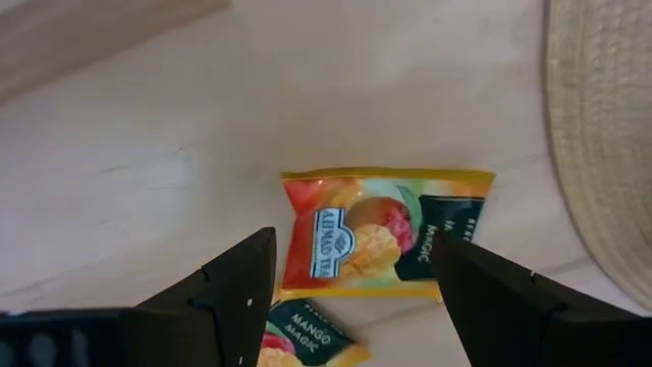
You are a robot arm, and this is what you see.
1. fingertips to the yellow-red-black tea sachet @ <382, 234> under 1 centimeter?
no
